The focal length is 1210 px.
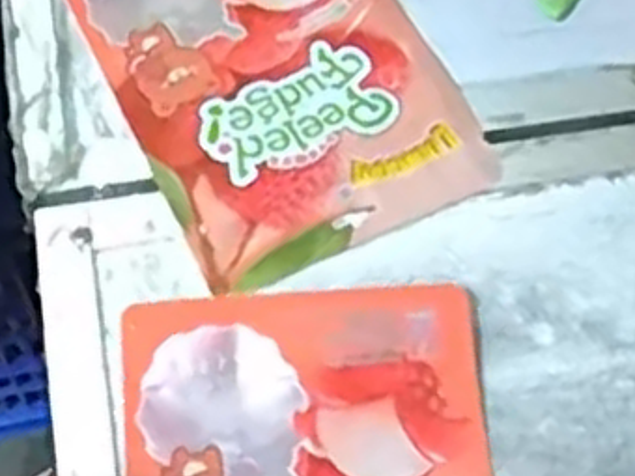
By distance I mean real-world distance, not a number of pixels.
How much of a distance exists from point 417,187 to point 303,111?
6.9 cm

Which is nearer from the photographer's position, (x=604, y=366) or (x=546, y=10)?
(x=604, y=366)

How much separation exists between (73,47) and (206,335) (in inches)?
6.86

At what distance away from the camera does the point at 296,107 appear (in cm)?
60.3

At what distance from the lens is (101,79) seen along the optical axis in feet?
1.99

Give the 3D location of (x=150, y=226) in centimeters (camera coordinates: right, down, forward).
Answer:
(-8.0, -0.5, 57.4)

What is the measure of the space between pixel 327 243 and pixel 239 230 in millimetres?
42

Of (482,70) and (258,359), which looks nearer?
(258,359)

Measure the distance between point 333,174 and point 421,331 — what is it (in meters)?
0.09

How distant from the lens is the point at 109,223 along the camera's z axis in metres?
0.57

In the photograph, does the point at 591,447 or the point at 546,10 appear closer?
the point at 591,447

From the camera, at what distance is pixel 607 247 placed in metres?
0.58

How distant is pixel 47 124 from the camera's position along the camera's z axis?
1.932 feet

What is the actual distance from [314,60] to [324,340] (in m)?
0.15

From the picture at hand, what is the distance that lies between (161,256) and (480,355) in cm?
15.4

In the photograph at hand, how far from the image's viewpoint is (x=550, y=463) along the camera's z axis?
1.757 feet

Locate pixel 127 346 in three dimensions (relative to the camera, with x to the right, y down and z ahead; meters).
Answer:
(-0.085, 0.049, 0.542)

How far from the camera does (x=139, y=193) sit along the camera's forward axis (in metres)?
0.58

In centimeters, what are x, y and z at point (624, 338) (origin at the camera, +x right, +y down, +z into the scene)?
(13.9, 4.6, 56.3)

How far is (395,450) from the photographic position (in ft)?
1.75

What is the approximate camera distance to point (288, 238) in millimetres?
575
